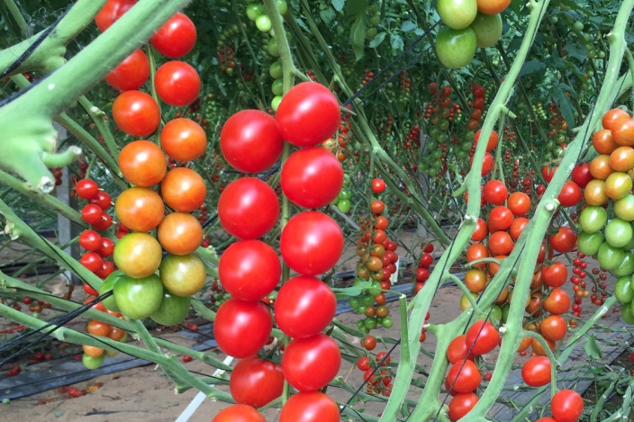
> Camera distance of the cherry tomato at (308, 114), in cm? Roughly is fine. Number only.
36
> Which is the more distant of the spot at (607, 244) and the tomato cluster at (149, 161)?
spot at (607, 244)
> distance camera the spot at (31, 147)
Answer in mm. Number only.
259
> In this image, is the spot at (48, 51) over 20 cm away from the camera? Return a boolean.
true
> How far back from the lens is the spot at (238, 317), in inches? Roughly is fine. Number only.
15
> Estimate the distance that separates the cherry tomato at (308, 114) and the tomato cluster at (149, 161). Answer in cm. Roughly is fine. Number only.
8
